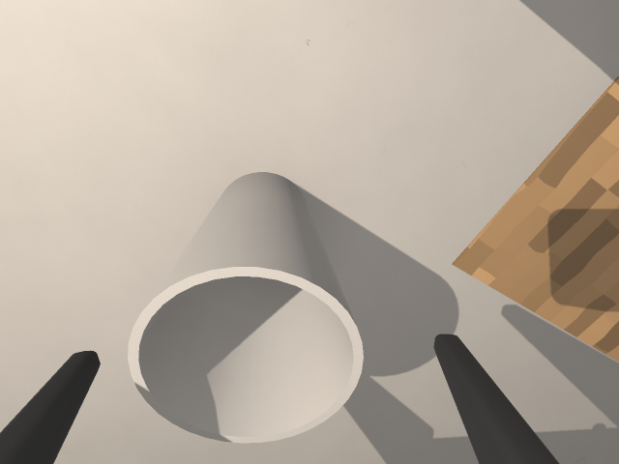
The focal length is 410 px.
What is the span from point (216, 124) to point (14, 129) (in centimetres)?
9.3

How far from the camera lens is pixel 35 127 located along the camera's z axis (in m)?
0.192

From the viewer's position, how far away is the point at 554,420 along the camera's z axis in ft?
1.008

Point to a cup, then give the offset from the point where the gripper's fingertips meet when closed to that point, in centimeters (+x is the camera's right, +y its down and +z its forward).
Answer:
(249, 327), offset (-1.4, 0.6, 5.6)

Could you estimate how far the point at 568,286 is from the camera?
251 millimetres

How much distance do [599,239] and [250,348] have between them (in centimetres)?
20.7

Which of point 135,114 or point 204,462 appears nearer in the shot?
point 135,114

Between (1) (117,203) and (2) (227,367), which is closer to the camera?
(2) (227,367)

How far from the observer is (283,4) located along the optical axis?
17.6 cm

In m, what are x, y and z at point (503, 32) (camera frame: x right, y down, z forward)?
(0.087, -0.090, 0.186)

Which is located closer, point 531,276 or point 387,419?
point 531,276

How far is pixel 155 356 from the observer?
0.429 feet

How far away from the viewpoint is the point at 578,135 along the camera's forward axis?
8.21 inches

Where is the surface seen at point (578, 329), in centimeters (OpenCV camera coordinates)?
(17.4, 6.3, 26.7)

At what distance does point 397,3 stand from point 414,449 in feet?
0.983

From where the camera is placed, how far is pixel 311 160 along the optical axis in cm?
20.7

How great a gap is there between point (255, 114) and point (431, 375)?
205 millimetres

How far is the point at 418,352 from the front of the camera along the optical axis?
0.882 ft
